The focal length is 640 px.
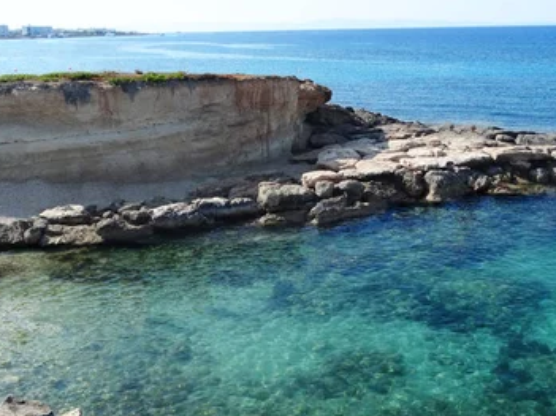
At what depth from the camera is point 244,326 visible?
61.2ft

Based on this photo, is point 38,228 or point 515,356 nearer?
point 515,356

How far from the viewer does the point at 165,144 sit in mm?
32536

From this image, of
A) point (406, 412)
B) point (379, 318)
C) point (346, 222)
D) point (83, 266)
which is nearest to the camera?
point (406, 412)

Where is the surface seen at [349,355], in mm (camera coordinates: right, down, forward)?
(1883, 3889, 16729)

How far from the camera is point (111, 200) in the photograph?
30.4 m

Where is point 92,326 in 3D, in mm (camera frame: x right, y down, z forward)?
(-5433, 3496, 18899)

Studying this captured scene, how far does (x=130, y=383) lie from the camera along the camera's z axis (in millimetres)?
15832

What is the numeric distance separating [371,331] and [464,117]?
126 feet

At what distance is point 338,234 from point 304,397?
12294mm

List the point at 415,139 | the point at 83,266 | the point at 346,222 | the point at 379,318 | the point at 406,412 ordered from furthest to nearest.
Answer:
1. the point at 415,139
2. the point at 346,222
3. the point at 83,266
4. the point at 379,318
5. the point at 406,412

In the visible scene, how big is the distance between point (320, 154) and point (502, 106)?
1112 inches

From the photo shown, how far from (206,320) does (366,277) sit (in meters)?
5.91

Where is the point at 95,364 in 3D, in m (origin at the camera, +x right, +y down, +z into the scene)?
(-4.75, 4.10, 16.75)

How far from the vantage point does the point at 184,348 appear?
57.4 ft

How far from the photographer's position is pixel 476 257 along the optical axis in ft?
77.0

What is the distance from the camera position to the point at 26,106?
30350 millimetres

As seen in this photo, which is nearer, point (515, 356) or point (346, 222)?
point (515, 356)

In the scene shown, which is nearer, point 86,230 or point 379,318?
point 379,318

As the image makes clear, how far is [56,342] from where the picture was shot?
18027 millimetres

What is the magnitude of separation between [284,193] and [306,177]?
279 cm

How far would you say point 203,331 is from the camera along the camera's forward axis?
18.5 metres

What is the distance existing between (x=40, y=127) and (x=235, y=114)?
9.44m
